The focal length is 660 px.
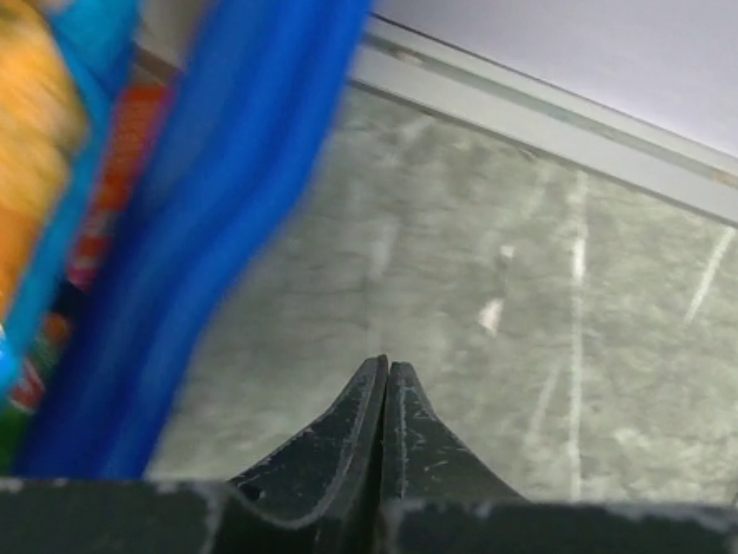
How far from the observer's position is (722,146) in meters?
0.347

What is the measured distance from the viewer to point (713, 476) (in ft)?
0.999

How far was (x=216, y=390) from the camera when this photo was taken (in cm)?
27.2

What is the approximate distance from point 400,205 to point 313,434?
0.715 feet

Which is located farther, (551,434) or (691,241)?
(691,241)

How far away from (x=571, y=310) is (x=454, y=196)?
7.9 cm

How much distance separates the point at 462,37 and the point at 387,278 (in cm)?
12.8

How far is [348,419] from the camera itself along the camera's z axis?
4.16 inches

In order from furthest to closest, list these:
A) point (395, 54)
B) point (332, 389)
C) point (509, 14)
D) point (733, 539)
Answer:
point (395, 54)
point (509, 14)
point (332, 389)
point (733, 539)

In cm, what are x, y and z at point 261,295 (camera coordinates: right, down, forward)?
(-4.6, 0.8, 28.6)

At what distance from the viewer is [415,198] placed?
0.311 m

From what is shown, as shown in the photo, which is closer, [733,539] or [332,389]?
[733,539]

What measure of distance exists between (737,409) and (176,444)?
268mm

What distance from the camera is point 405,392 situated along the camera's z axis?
12.0cm

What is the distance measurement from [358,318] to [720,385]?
0.616 ft

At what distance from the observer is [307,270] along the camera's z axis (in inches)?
11.51

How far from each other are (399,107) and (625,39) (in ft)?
0.365

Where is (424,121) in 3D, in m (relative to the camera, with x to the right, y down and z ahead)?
(0.027, -0.076, 0.322)

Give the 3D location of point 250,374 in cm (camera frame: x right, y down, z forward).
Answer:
(-4.9, 4.1, 27.6)

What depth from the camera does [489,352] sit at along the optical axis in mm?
299

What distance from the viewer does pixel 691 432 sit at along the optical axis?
0.308 metres

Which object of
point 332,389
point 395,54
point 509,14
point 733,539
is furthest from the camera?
point 395,54

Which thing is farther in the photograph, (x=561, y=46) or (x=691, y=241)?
(x=691, y=241)
